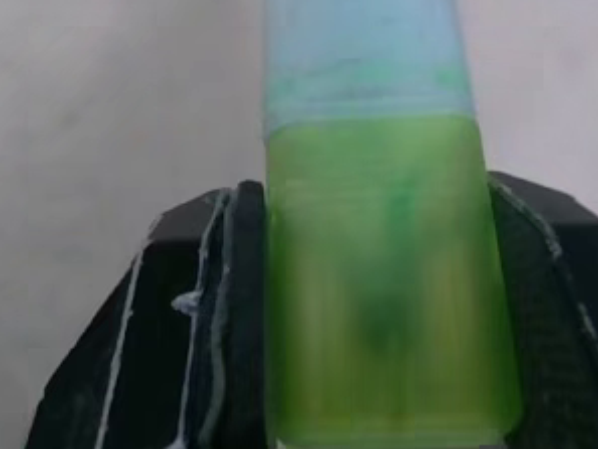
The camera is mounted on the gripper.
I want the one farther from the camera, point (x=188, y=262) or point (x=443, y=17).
point (x=443, y=17)
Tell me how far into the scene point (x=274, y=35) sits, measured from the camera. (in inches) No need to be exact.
4
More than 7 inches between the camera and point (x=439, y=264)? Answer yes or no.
No
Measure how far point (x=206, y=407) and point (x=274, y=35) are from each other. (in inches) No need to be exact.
2
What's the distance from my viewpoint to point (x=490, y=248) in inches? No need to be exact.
3
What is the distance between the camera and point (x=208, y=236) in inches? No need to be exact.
3
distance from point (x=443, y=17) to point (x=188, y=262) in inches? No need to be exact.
2
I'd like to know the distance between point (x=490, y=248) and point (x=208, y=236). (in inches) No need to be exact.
1
